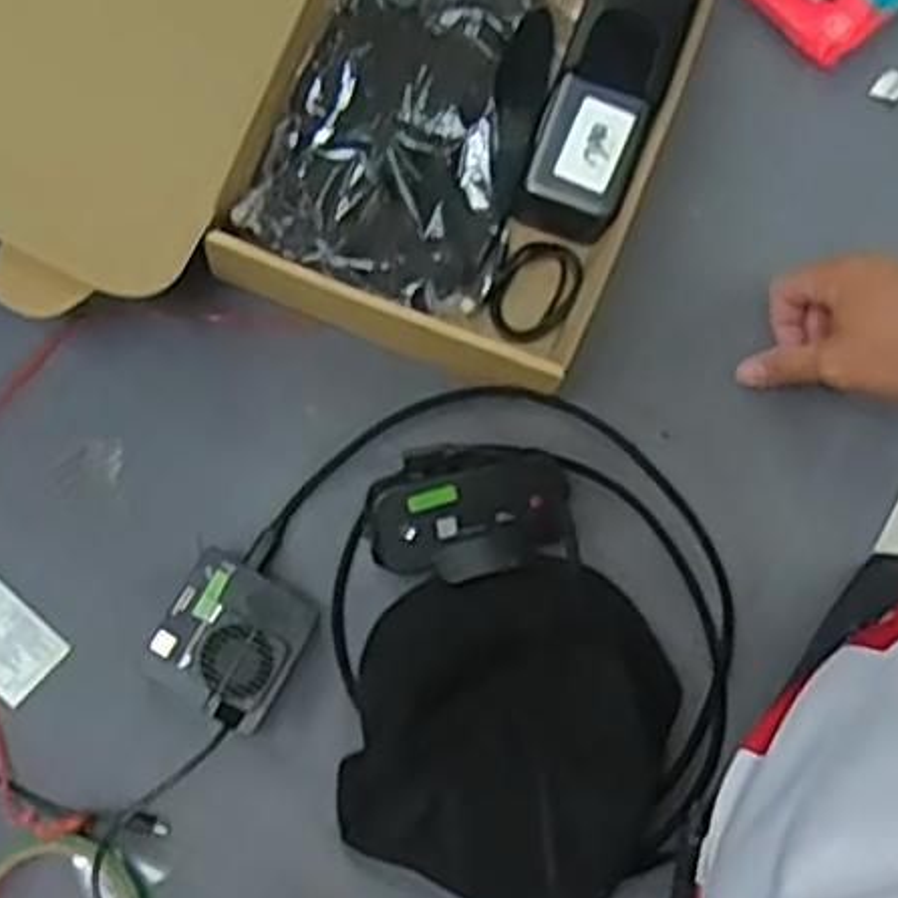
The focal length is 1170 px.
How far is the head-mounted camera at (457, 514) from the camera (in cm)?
63.5
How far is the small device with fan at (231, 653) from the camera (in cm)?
61.6
